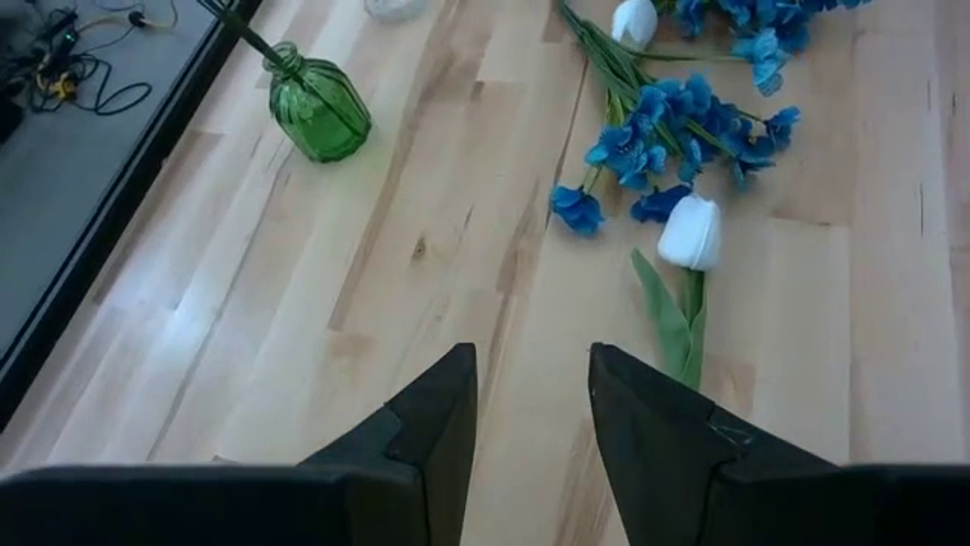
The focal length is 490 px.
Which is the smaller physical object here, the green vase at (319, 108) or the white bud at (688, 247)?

white bud

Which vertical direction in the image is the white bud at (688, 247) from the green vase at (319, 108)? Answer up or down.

down

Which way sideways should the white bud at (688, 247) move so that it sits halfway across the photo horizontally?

left

